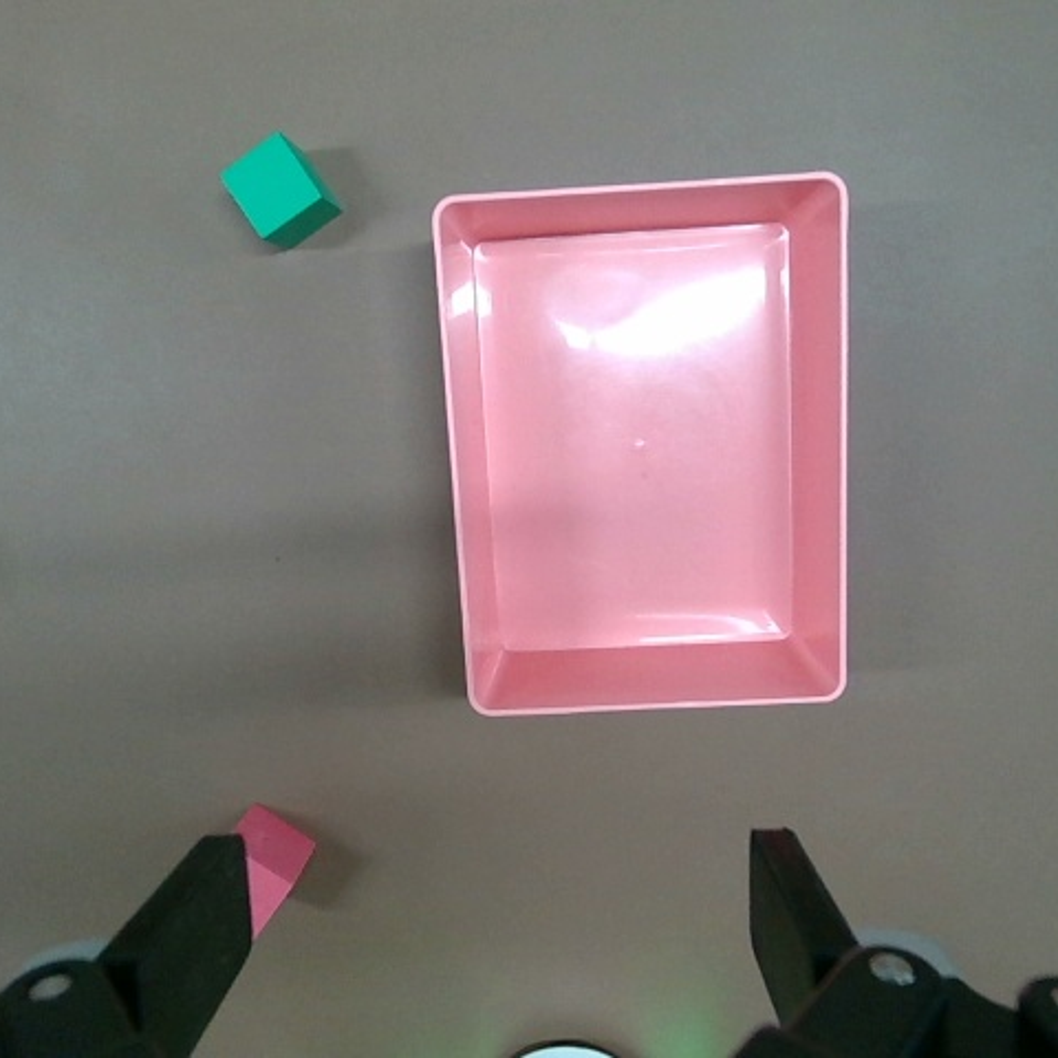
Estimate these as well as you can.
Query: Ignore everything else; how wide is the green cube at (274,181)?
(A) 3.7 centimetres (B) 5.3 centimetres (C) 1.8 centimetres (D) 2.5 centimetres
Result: (B)
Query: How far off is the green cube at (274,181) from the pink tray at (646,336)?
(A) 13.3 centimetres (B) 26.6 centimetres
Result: (B)
